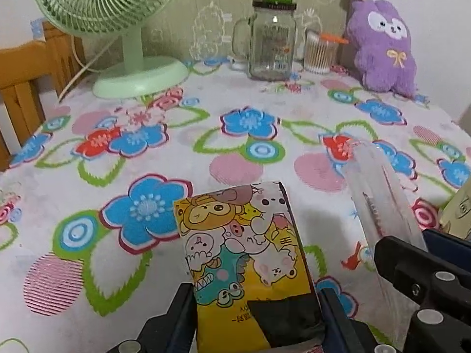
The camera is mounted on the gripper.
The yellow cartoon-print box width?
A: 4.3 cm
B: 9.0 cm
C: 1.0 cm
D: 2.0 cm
A
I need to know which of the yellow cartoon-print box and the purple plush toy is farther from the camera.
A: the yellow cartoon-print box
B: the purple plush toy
B
